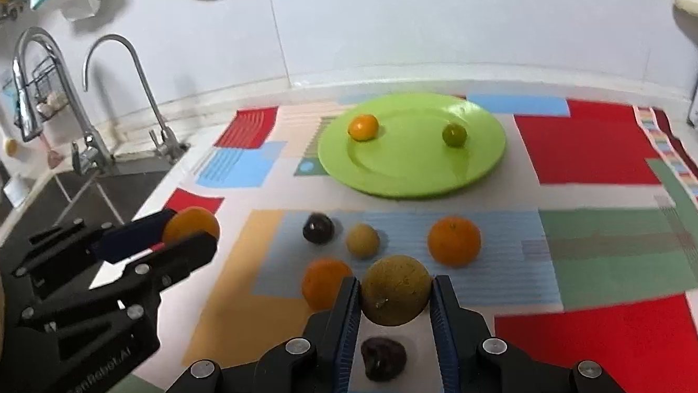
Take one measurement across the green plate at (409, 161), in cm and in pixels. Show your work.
Real size ~ 21.6 cm
Edge pixels: (318, 147), (504, 143)
Size in the image = sqrt((504 - 318)**2 + (147 - 143)**2) = 186 px
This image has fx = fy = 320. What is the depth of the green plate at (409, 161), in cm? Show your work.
Distance = focal length * real size / size in the image = 320 * 21.6 / 186 = 37.2 cm
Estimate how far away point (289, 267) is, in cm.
26.7
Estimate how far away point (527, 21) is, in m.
0.375
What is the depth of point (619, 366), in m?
0.166
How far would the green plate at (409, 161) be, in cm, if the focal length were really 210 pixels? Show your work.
Distance = focal length * real size / size in the image = 210 * 21.6 / 186 = 24.4 cm
